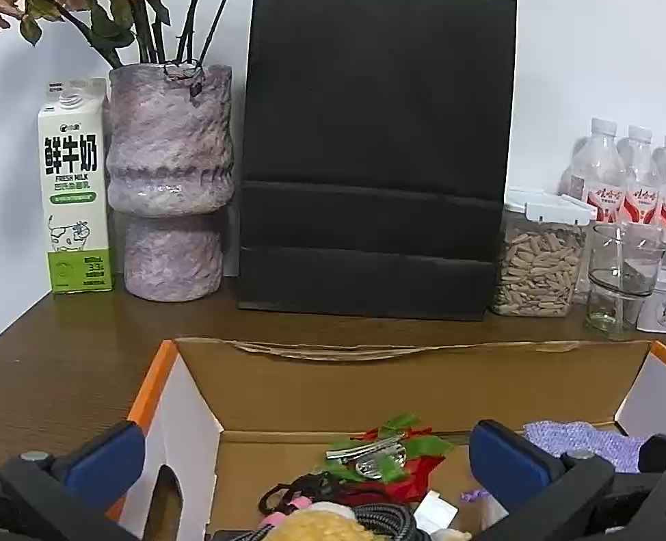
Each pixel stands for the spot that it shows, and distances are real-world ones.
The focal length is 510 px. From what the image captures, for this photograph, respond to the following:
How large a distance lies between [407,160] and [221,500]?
0.341 meters

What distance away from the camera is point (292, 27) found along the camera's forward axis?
43.4 centimetres

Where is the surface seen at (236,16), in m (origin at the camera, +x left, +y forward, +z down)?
(0.105, 0.516, -0.286)

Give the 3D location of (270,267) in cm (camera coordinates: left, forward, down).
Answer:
(6.0, 49.2, -0.3)

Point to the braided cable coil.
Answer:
[398,532]

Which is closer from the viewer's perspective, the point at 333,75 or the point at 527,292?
the point at 333,75

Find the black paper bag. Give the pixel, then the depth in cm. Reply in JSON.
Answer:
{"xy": [375, 148], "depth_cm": 46.6}

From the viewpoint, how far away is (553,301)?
1.708 feet

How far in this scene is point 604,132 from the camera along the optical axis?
0.528 metres

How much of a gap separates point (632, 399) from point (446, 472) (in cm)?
15.6

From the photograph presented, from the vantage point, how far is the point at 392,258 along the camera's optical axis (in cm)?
49.2

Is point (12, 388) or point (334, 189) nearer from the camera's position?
point (12, 388)

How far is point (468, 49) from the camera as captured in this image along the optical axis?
43.4 centimetres

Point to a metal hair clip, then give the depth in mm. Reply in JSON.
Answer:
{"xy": [370, 455], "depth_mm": 246}

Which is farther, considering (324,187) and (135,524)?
(324,187)

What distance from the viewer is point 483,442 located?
0.127 metres

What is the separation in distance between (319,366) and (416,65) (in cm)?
30.1

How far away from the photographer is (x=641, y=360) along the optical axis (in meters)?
0.314

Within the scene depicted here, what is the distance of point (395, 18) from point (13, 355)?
0.458 m

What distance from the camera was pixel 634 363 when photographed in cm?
31.5
